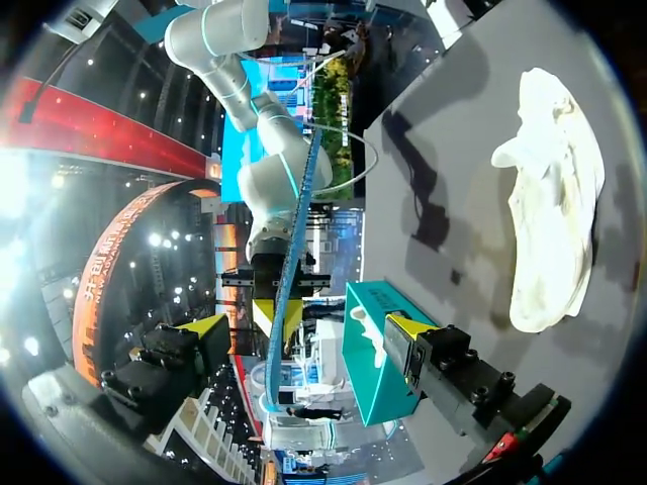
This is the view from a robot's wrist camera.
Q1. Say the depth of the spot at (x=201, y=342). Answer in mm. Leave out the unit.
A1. 76

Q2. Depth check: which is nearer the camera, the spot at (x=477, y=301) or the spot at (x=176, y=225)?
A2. spot at (x=477, y=301)

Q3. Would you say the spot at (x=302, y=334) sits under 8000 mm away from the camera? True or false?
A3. True

